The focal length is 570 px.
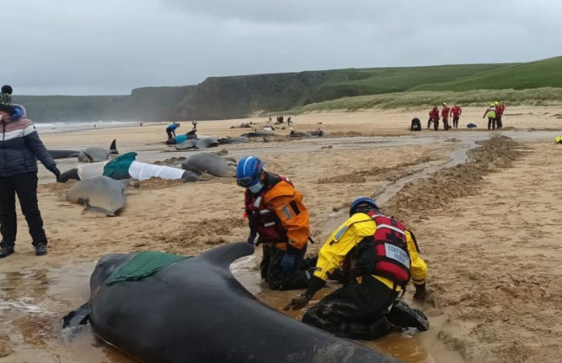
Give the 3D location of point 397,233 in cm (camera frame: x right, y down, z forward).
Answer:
(99, 45, 487)

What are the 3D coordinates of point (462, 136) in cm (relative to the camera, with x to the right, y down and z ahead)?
(863, -212, 2723)

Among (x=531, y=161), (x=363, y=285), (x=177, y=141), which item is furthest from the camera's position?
(x=177, y=141)

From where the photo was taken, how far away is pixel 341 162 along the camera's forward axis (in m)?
17.1

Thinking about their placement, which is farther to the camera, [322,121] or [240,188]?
[322,121]

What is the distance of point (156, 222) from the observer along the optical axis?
977 cm

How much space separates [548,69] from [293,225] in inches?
3245

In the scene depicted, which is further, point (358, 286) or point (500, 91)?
point (500, 91)

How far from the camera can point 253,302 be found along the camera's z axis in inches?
172

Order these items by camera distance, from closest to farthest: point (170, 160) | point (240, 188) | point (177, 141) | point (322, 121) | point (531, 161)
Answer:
point (240, 188), point (531, 161), point (170, 160), point (177, 141), point (322, 121)

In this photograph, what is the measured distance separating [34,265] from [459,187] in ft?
26.4

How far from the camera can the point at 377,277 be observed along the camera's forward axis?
476 centimetres

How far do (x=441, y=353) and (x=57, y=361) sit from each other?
312cm

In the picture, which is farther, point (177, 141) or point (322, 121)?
point (322, 121)

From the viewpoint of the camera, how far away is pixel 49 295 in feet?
20.7

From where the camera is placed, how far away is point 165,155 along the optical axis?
2344 cm

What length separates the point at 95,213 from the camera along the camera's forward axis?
1065 cm

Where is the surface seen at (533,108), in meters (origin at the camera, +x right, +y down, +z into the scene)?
(19.86, -5.76, 45.06)

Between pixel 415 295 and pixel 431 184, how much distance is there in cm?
684

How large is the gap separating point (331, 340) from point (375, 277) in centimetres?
126

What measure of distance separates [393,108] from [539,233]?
54.2m

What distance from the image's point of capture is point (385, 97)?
230 ft

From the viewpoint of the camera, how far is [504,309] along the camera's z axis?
5.14 m
